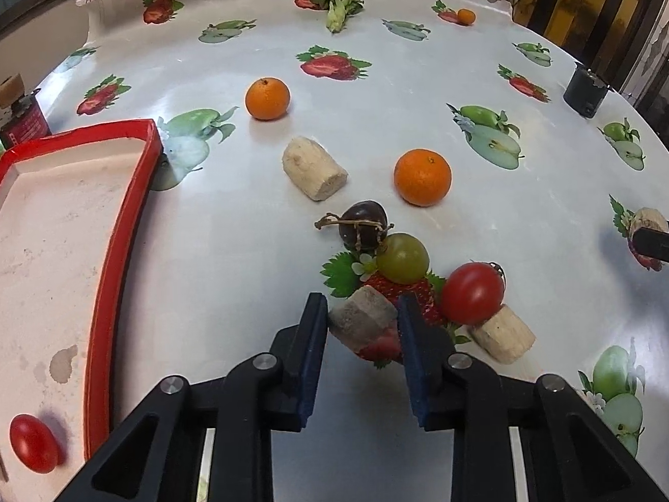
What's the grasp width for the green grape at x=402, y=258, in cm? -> Looks like 2.8 centimetres.
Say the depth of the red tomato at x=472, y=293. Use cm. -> Looks like 14.0 centimetres.
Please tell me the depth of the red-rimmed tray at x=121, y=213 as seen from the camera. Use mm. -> Around 133 millimetres.
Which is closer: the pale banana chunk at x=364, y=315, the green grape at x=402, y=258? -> The pale banana chunk is the nearer one.
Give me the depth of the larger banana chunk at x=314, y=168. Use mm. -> It's roughly 176 millimetres from the lens.
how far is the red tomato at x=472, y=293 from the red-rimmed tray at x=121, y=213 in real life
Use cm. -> Roughly 18.6 centimetres in a straight line.
